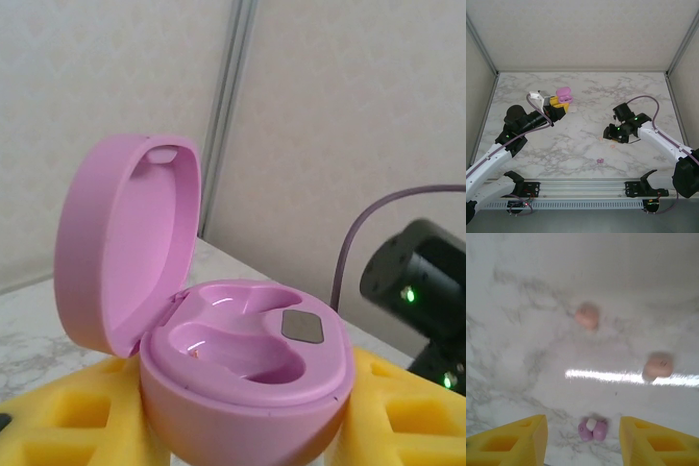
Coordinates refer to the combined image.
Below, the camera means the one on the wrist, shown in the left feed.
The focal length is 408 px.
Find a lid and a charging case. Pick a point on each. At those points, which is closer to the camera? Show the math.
Lid: pixel (125, 245), depth ≈ 8.7 cm
Charging case: pixel (245, 381), depth ≈ 6.3 cm
Depths: 6.3 < 8.7
Closer to the camera: charging case
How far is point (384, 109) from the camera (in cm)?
69.6
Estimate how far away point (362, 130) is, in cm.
72.6
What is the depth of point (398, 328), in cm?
77.5
